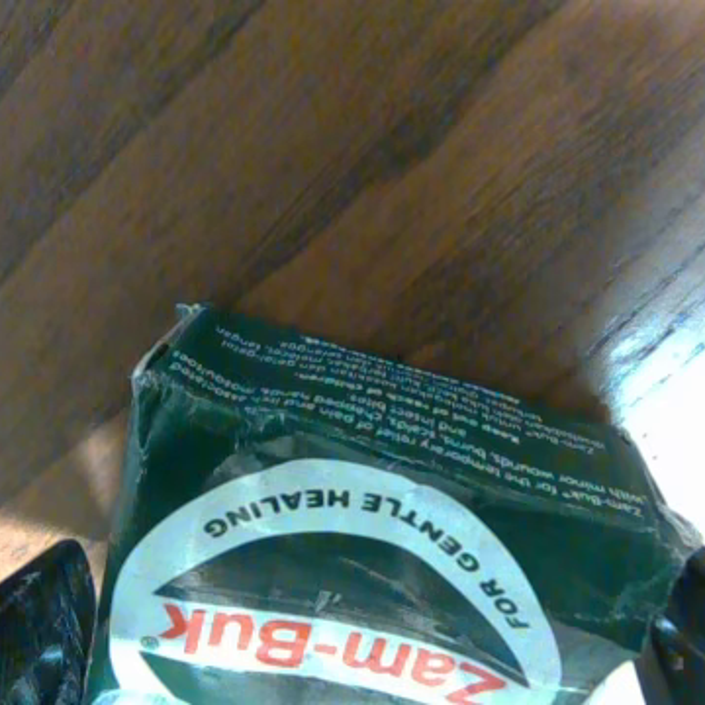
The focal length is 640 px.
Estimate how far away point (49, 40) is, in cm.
8.0
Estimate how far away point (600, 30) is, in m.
0.07
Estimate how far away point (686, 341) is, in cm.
8.5
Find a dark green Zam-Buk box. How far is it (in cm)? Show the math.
Pixel: (402, 539)
Edge pixels: (121, 500), (675, 583)
Size in the image = √((675 − 121)² + (583 − 500)²) = 560 px
True size ≈ 6.5 cm
Distance = focal length × true size ÷ size in the image = 640 × 6.5 ÷ 560 = 7.4 cm
